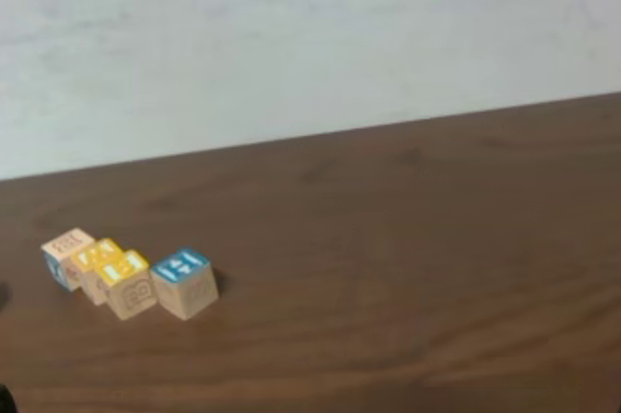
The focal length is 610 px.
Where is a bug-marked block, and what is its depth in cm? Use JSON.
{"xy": [184, 274], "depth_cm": 38.2}
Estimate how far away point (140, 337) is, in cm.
38.3
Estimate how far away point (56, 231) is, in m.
0.52
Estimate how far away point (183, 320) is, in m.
0.39
